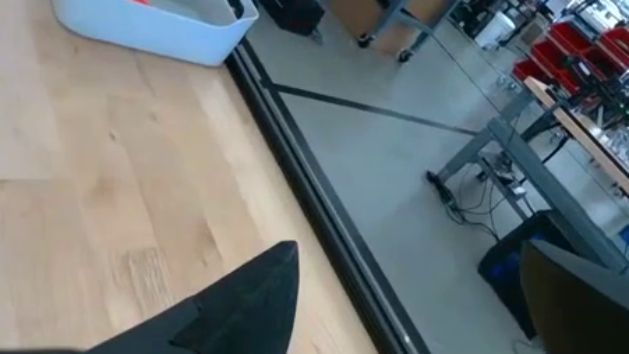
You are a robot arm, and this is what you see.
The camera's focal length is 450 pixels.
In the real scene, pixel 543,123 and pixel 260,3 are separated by 1971mm, point to point.
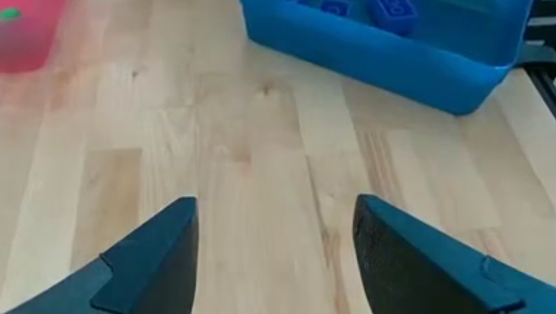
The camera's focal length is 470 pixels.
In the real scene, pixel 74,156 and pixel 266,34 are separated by 216mm, point to point.
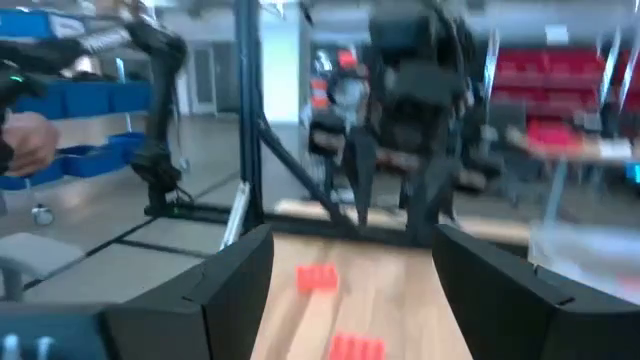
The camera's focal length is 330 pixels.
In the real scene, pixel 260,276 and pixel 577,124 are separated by 2796mm, point to point.
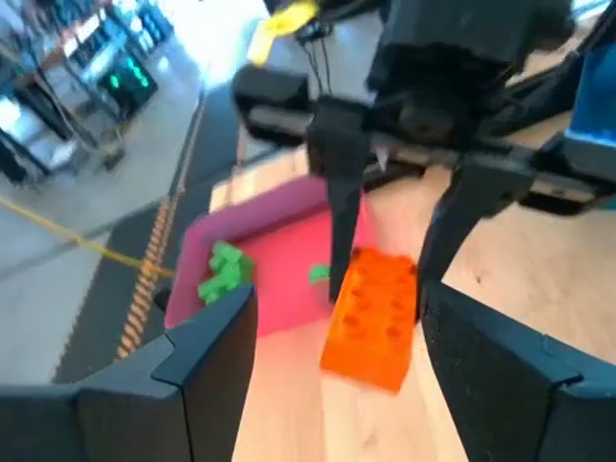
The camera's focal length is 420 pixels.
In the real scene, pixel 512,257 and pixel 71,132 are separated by 4662mm, point to point.
